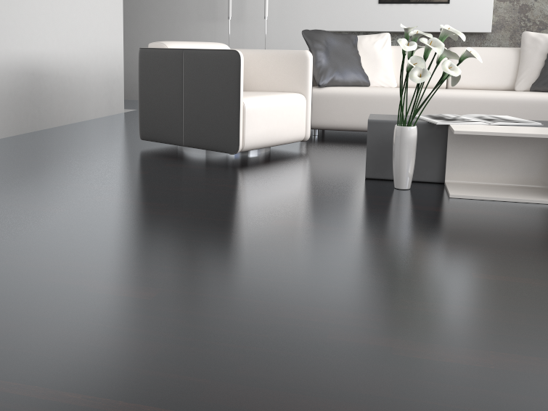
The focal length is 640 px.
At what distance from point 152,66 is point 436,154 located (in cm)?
187

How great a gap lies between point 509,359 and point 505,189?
6.00ft

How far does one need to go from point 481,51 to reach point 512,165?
2.28 m

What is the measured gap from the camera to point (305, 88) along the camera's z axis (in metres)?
4.19

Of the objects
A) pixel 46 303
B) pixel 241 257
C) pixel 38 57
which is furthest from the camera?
pixel 38 57

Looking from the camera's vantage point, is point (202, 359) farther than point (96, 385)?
Yes

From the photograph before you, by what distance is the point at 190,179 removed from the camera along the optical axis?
128 inches

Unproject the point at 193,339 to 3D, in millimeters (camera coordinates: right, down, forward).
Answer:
(-189, 311, 1518)

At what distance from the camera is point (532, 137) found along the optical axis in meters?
3.16

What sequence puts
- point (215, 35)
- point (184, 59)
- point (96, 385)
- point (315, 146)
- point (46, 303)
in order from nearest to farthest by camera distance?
point (96, 385) → point (46, 303) → point (184, 59) → point (315, 146) → point (215, 35)

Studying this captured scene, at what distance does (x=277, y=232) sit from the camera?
93.8 inches

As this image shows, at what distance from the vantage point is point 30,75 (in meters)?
4.71

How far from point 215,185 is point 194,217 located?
1.98 feet

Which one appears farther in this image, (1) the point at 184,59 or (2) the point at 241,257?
(1) the point at 184,59

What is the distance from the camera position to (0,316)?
1.60 metres

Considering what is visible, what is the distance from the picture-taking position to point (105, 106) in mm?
5944

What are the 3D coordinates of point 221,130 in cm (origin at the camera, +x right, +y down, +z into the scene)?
(-31, -45, 376)

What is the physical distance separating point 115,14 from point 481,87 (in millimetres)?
3407

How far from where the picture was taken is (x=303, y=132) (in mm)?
4226

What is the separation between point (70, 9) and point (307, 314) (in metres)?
4.37

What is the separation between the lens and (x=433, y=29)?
22.5 feet

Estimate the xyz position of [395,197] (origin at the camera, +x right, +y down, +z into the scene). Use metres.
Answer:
(0.56, -0.04, 2.99)

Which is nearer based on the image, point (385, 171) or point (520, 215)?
point (520, 215)
